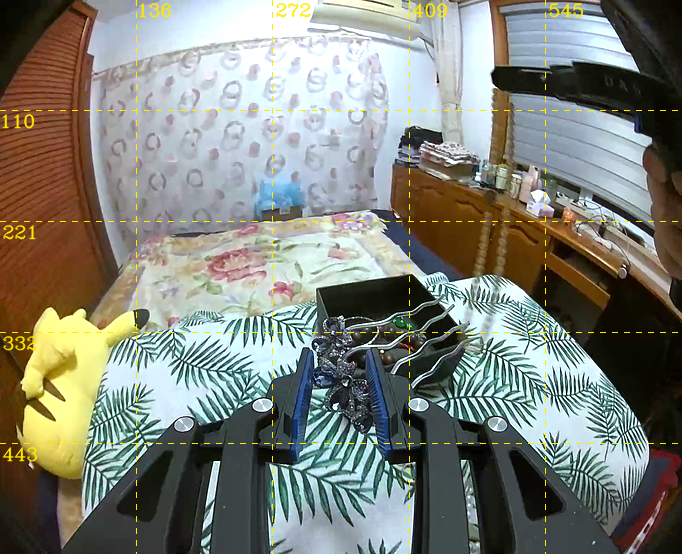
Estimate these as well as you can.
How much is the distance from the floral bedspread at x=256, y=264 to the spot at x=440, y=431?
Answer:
roughly 104.5 cm
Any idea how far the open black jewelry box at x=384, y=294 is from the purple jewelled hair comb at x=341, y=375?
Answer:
roughly 21.3 cm
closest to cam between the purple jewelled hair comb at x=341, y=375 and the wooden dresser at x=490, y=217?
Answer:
the purple jewelled hair comb
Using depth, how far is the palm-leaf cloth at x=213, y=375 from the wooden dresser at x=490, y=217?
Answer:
roughly 147.7 cm
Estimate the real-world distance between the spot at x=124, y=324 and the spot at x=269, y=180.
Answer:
roughly 164.2 cm
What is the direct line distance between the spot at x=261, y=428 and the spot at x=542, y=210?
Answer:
roughly 147.1 cm
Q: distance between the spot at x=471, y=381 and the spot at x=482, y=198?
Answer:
roughly 137.4 cm
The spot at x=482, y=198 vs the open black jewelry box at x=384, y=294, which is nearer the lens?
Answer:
the open black jewelry box at x=384, y=294
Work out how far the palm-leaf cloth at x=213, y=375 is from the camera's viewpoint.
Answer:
roughly 25.8 cm
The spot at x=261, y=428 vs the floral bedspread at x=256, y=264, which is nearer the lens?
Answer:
the spot at x=261, y=428
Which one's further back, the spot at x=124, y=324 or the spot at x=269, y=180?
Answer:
the spot at x=269, y=180
